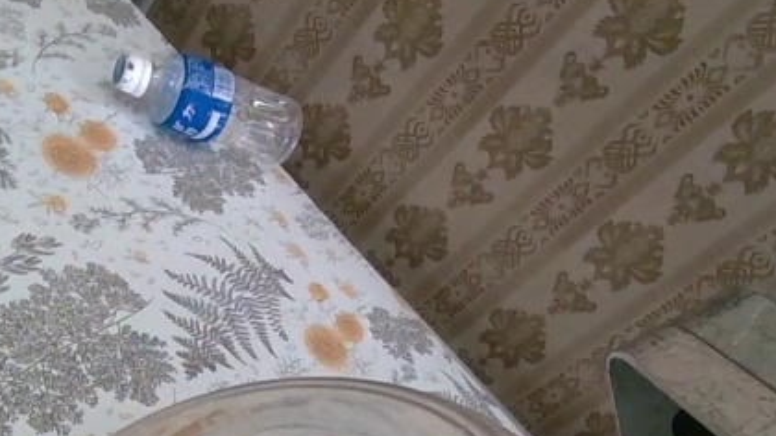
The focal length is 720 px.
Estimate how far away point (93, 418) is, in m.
0.406
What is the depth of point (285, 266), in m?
0.596
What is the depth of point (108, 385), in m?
0.425
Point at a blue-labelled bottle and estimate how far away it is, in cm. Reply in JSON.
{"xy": [191, 96], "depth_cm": 57.0}
